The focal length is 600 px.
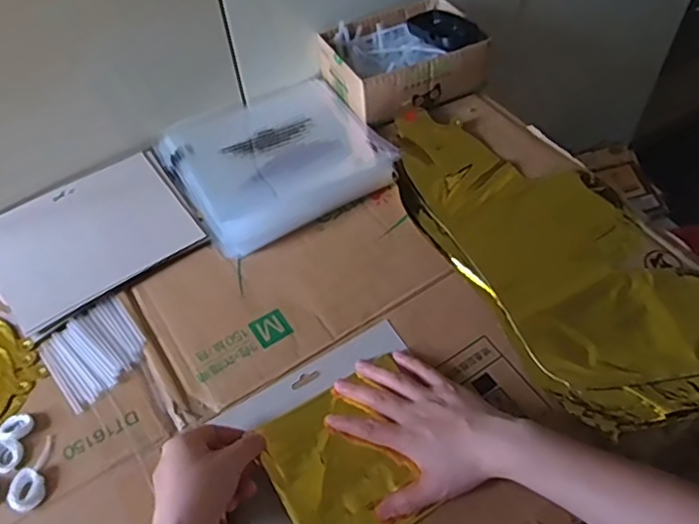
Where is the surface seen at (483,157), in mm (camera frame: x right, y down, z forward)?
(163, -128, 727)

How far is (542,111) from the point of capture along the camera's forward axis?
1.27 metres

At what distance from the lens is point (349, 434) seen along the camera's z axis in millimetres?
517

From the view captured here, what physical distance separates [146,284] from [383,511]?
332mm

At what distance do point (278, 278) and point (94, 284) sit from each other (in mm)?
189

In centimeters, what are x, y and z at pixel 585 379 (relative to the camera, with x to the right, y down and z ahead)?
(22.1, 11.0, 55.3)

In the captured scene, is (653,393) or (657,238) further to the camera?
(657,238)

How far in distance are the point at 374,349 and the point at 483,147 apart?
1.021 ft

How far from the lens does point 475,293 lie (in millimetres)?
613

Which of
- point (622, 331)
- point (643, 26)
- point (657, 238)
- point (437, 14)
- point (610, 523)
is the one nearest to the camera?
point (610, 523)

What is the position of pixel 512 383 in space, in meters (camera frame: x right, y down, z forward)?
(0.152, 0.113, 0.553)

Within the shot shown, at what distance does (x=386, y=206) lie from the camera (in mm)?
681

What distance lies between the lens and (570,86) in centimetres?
124.5

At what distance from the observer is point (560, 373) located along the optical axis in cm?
55.6

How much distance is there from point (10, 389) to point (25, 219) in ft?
0.69

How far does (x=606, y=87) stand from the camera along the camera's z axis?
1.26m

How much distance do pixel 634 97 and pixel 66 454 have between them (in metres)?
1.29

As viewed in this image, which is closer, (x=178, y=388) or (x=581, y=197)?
(x=178, y=388)

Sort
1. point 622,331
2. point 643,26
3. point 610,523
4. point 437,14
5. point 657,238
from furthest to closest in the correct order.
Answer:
point 643,26 > point 437,14 > point 657,238 > point 622,331 > point 610,523

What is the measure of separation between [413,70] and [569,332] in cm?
36.3

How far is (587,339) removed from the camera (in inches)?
22.76

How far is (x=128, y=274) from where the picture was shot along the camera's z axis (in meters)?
0.64

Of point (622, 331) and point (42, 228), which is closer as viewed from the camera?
point (622, 331)
